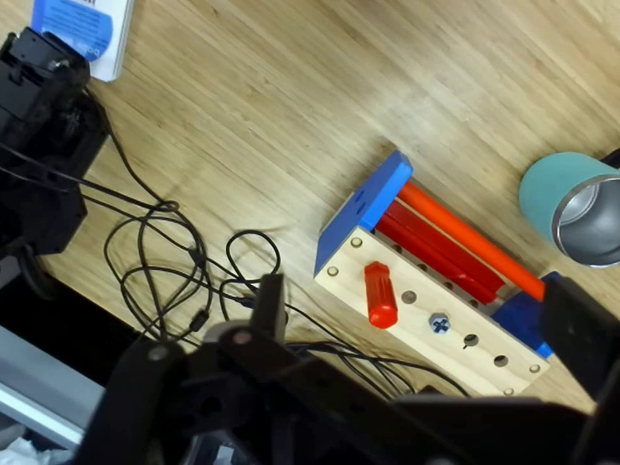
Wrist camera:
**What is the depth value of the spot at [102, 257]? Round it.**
Approximately 60 centimetres.

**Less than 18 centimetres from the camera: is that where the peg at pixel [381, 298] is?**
no

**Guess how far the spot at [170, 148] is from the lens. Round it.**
I'd say 54 centimetres.

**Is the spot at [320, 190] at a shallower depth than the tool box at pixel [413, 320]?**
no

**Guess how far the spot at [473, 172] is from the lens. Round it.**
Its depth is about 52 centimetres.

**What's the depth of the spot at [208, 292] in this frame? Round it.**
It's 60 centimetres away.

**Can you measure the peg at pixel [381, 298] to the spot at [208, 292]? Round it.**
29 centimetres or so.

